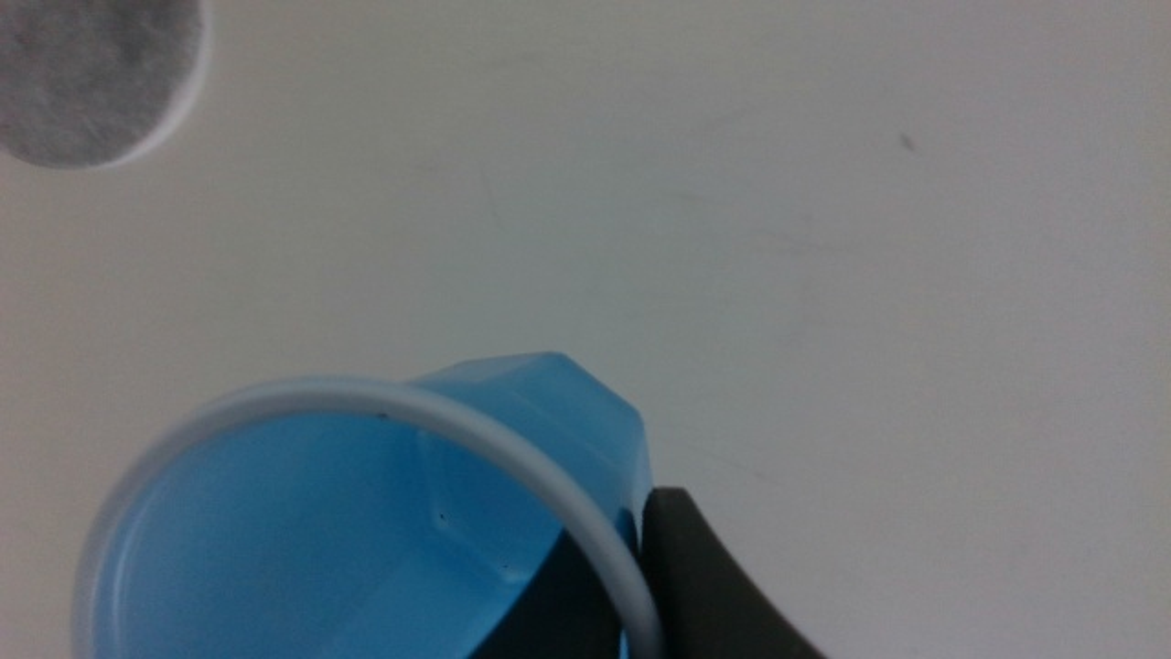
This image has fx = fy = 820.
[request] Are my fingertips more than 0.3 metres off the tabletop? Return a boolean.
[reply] false
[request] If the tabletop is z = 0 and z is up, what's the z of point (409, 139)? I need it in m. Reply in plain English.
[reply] Measured up from the tabletop, point (409, 139) is at 0.000 metres.
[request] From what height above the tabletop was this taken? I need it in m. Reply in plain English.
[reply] The lens's height over the tabletop is 0.251 metres.
